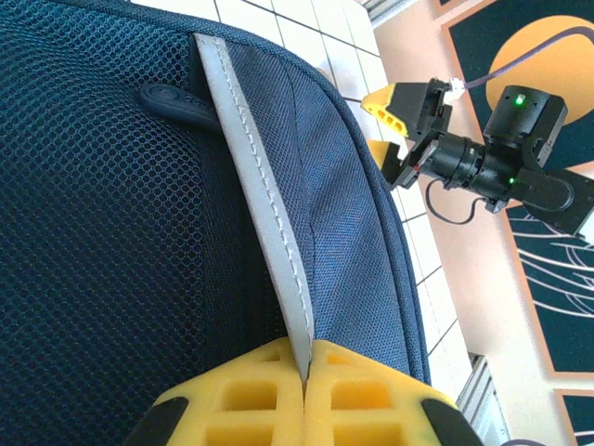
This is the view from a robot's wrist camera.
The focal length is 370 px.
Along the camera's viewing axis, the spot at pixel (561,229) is 0.375 m out.
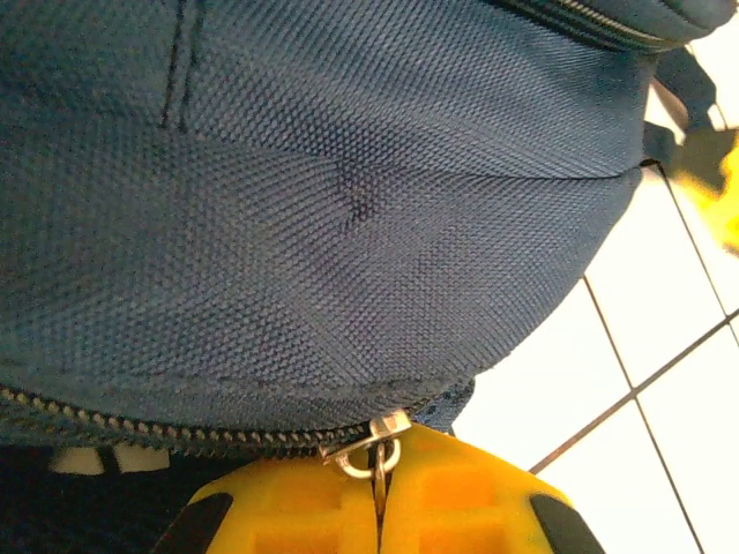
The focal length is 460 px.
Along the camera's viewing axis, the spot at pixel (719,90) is 0.320 m out.
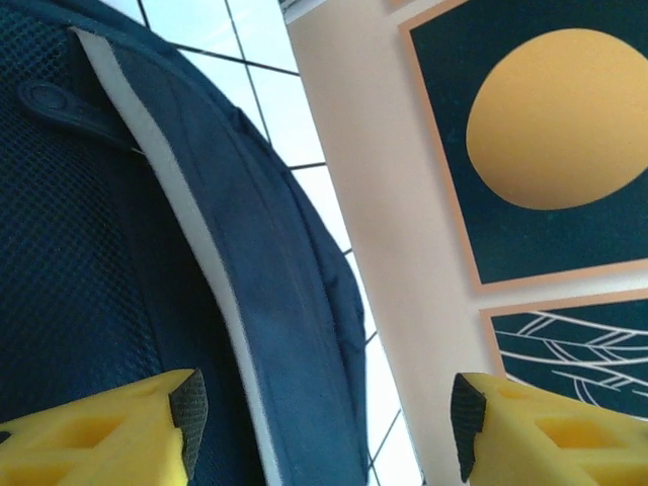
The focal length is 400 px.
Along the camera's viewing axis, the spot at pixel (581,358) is 0.453 m out.
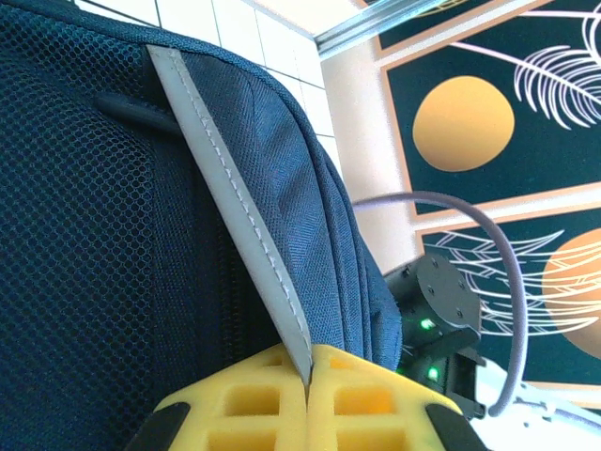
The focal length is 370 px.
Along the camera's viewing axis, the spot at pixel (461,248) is 0.740 m out.
